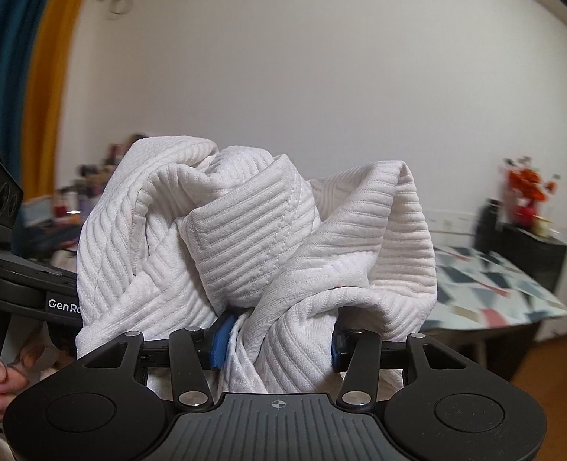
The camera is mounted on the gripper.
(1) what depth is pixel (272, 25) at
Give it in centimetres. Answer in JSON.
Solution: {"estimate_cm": 99.2}
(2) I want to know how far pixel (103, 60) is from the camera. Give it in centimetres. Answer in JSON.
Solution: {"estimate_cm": 105.2}
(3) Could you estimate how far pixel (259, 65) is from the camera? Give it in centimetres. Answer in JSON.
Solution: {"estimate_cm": 105.3}
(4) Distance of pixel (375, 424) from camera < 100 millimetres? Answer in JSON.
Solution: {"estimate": true}
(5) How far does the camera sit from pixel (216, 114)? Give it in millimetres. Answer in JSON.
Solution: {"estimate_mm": 1123}
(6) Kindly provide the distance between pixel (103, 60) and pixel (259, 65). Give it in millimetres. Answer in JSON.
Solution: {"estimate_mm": 876}
